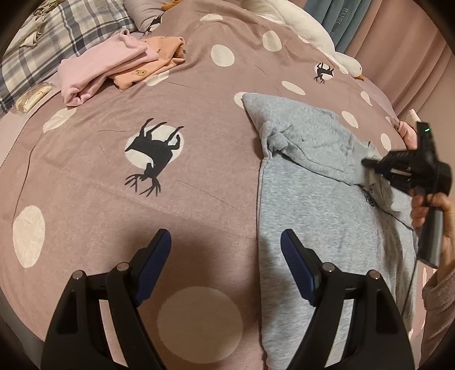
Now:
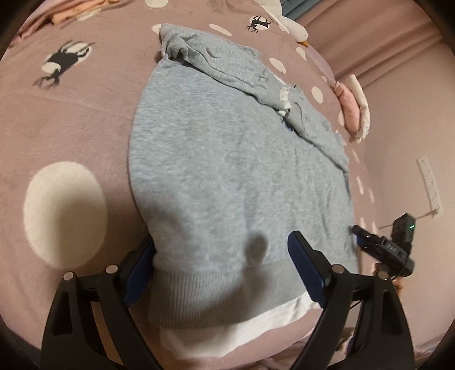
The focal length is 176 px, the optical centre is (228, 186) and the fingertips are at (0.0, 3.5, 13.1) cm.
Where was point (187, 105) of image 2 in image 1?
[299, 215]
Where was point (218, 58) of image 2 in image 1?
[308, 140]
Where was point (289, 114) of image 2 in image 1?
[373, 188]
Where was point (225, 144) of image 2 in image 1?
[330, 250]
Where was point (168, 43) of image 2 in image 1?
[269, 139]
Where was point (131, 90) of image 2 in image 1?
[245, 202]
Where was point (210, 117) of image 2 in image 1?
[318, 224]
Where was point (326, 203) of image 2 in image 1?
[395, 273]
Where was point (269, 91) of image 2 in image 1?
[356, 166]
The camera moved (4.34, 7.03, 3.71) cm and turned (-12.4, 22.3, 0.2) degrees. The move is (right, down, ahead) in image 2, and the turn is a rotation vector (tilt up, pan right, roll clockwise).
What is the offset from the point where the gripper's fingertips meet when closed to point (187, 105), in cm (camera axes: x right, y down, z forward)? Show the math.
Match in image 1: (299, 215)
Lens distortion: too large to triangulate
Depth ≈ 15.3 cm
Right of the camera ≈ -3.9 cm
Down from the camera ≈ -7.8 cm
Offset = (right, down, depth) - fingertips = (-3.9, -7.8, 15.3) - (0.0, 3.5, 13.1) = (-3.9, -11.3, 2.2) cm
Between the fingers? no
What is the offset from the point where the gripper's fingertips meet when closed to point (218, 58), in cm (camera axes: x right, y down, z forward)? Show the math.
Match in image 1: (308, 140)
Lens distortion: too large to triangulate
Depth ≈ 22.3 cm
Right of the camera ≈ -1.5 cm
Down from the camera ≈ -20.2 cm
Offset = (right, down, depth) - fingertips = (-1.5, -20.2, 22.3) - (0.0, 3.5, 13.1) = (-1.5, -23.7, 9.2) cm
Between the fingers? no
